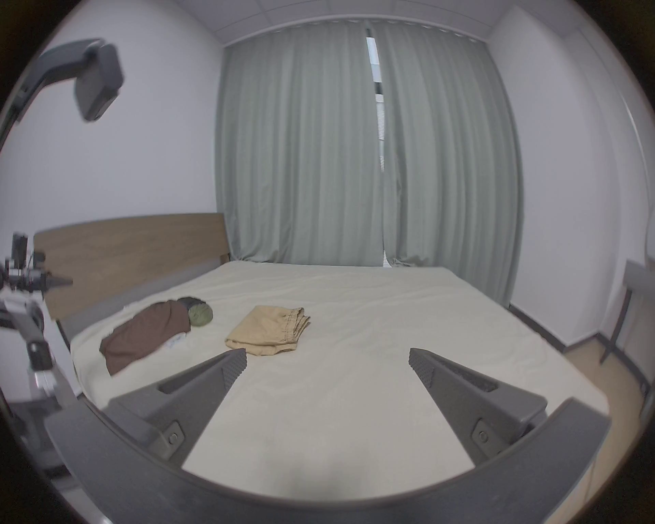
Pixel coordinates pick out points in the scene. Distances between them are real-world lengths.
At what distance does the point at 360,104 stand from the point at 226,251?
1766 millimetres

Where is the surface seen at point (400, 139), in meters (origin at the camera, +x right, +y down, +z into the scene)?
(0.573, -0.957, 1.143)

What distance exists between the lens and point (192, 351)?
1.489 feet

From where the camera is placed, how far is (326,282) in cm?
106.7

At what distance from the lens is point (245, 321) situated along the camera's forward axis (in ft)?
1.950

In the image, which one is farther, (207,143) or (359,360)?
(207,143)

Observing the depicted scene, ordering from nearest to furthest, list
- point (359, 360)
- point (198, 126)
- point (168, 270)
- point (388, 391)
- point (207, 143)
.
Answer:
point (388, 391)
point (359, 360)
point (168, 270)
point (198, 126)
point (207, 143)

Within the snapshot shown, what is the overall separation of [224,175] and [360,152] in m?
1.215

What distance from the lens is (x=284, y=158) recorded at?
1.316m

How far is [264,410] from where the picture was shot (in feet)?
0.994

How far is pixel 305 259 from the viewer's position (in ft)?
5.117

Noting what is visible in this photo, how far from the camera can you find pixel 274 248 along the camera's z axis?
1.527 metres

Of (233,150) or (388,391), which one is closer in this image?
(388,391)

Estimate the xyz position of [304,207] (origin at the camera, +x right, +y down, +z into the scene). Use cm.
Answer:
(-18.4, -45.6, 142.5)

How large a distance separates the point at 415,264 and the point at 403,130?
107.0cm

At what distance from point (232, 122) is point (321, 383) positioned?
2042 mm

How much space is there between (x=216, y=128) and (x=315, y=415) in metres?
2.163

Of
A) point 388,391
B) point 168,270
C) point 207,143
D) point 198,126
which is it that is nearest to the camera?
point 388,391

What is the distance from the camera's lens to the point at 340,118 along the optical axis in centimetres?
119.3

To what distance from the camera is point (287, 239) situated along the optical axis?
5.089ft

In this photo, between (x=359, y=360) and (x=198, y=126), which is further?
(x=198, y=126)

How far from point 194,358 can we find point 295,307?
1.452ft

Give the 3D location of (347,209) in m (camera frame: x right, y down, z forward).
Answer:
(0.162, -0.418, 1.361)
